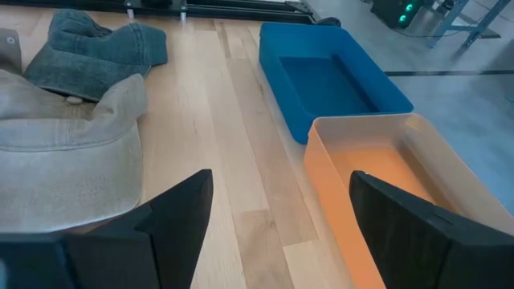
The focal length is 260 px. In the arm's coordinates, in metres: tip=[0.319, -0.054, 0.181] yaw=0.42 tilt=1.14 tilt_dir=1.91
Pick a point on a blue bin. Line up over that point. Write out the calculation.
Blue bin: pixel (329, 83)
Going straight down, the gripper lands: below the picture
Error right in the picture ~ 0.164 m
Error up in the picture ~ 0.385 m
Picture right, in the arm's axes = (cos(yaw), sin(yaw)) = (cos(0.42), sin(0.42)) = (0.913, 0.408)
Picture up, in the arm's axes = (-sin(yaw), cos(yaw)) = (-0.408, 0.913)
Move = error right * picture right + error up * picture up = 0.164 * (0.913, 0.408) + 0.385 * (-0.408, 0.913) = (-0.007, 0.418) m
Goal = tip + move = (0.319, -0.054) + (-0.007, 0.418) = (0.312, 0.364) m
Distance to move = sqrt((-0.007)**2 + 0.418**2) = 0.418 m
Lined up before moving (within 0.02 m)? 0.418 >= 0.02, so no
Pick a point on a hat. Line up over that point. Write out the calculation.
Hat: pixel (72, 171)
Going straight down, the gripper lands: below the picture
Error right in the picture ~ -0.163 m
Error up in the picture ~ 0.088 m
Picture right, in the arm's axes = (cos(yaw), sin(yaw)) = (cos(0.42), sin(0.42)) = (0.913, 0.408)
Picture up, in the arm's axes = (-sin(yaw), cos(yaw)) = (-0.408, 0.913)
Move = error right * picture right + error up * picture up = -0.163 * (0.913, 0.408) + 0.088 * (-0.408, 0.913) = (-0.185, 0.014) m
Goal = tip + move = (0.319, -0.054) + (-0.185, 0.014) = (0.134, -0.040) m
Distance to move = sqrt((-0.185)**2 + 0.014**2) = 0.186 m
Lined up before moving (within 0.02 m)? 0.186 >= 0.02, so no
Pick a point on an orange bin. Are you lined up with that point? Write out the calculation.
Orange bin: pixel (391, 145)
Going straight down, the gripper lands: below the picture
Error right in the picture ~ 0.238 m
Error up in the picture ~ 0.228 m
Picture right, in the arm's axes = (cos(yaw), sin(yaw)) = (cos(0.42), sin(0.42)) = (0.913, 0.408)
Picture up, in the arm's axes = (-sin(yaw), cos(yaw)) = (-0.408, 0.913)
Move = error right * picture right + error up * picture up = 0.238 * (0.913, 0.408) + 0.228 * (-0.408, 0.913) = (0.124, 0.305) m
Goal = tip + move = (0.319, -0.054) + (0.124, 0.305) = (0.443, 0.251) m
Distance to move = sqrt(0.124**2 + 0.305**2) = 0.329 m
Lined up (within 0.02 m)? 0.329 >= 0.02, so no
